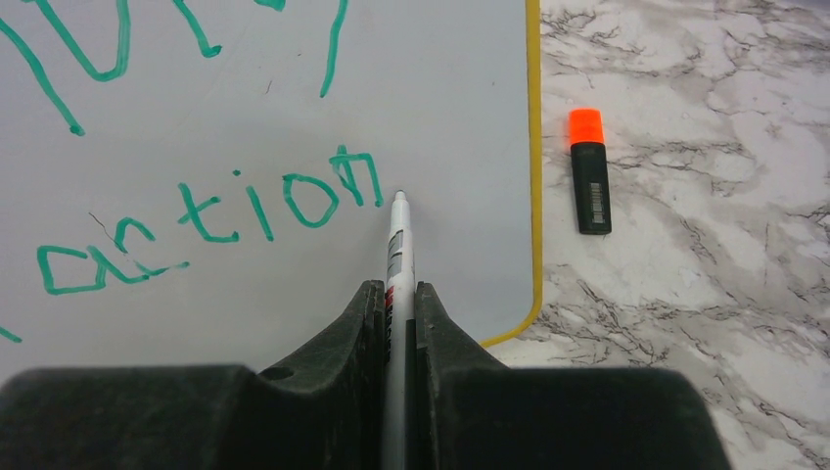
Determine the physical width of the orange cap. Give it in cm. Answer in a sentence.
From the image, the width of the orange cap is estimated at 2.5 cm.
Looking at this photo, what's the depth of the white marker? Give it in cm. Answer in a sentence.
The white marker has a depth from the camera of 10.1 cm.
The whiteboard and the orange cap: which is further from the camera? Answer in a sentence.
Between the whiteboard and the orange cap, the more distant from the lens is the orange cap.
